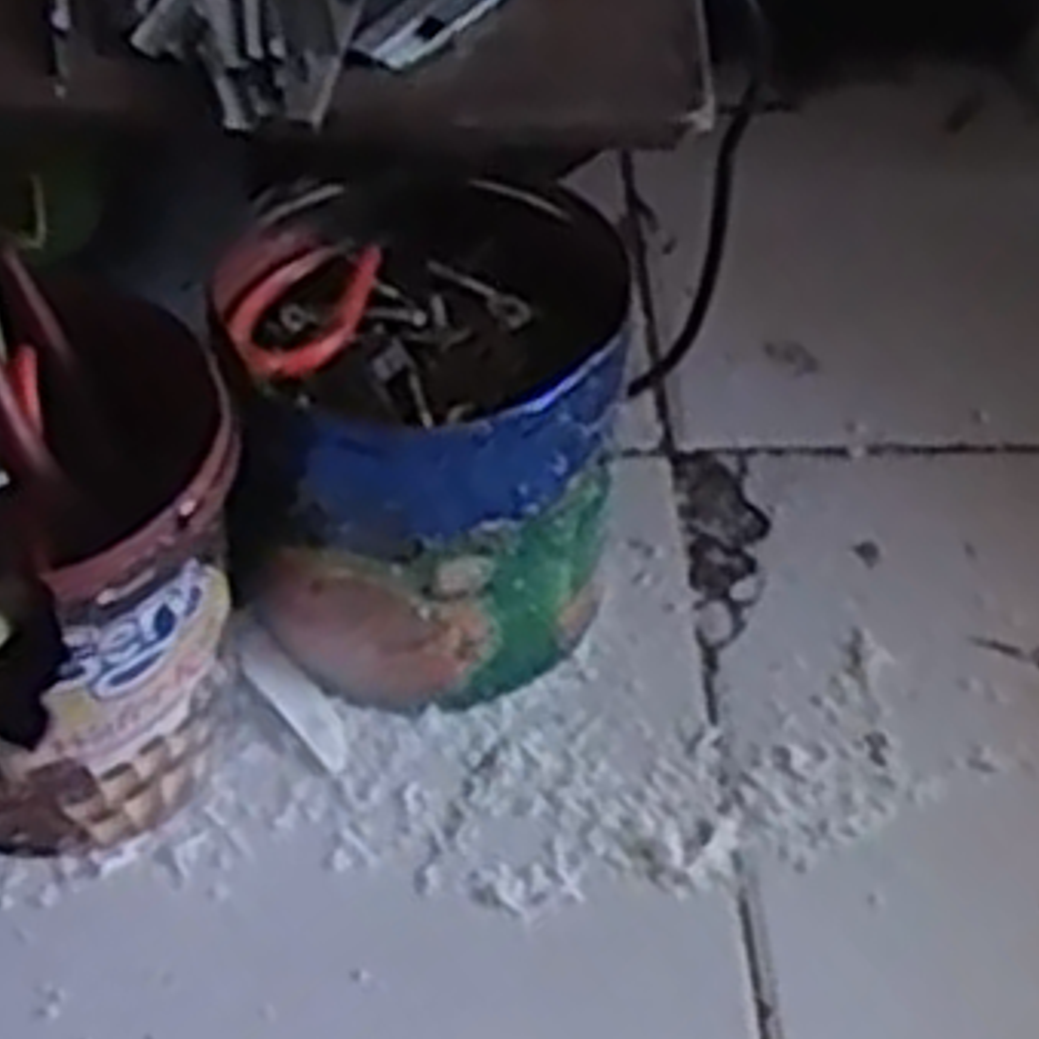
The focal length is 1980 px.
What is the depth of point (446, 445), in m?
0.679
